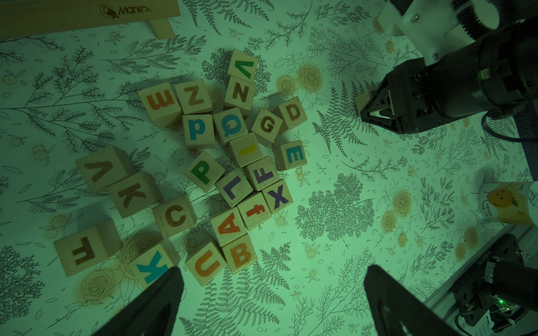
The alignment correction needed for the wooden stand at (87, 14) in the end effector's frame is 15 cm left and 12 cm up.
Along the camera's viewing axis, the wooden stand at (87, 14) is 15 cm out.
